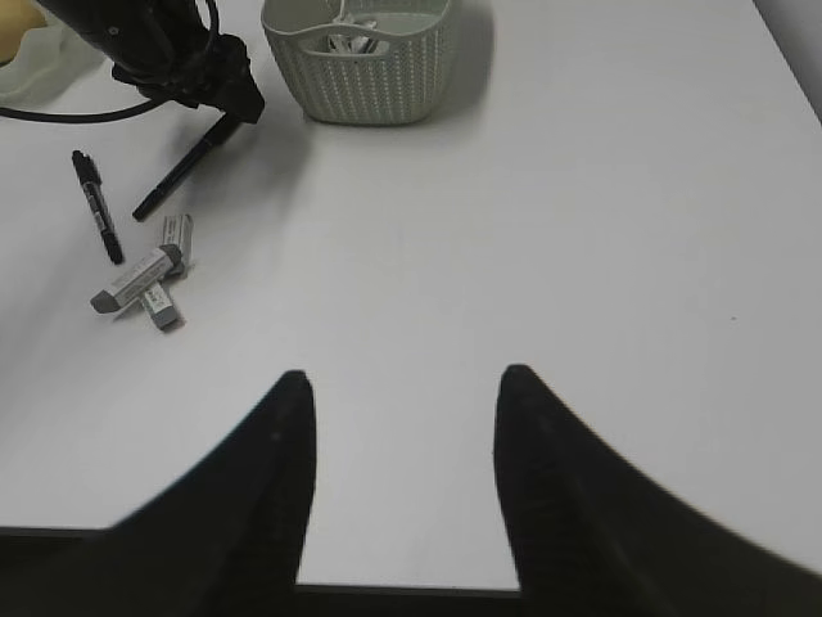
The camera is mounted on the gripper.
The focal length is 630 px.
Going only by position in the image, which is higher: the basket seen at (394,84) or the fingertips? The basket seen at (394,84).
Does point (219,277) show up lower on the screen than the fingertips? No.
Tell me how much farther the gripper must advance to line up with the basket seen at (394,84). 41.1 cm.
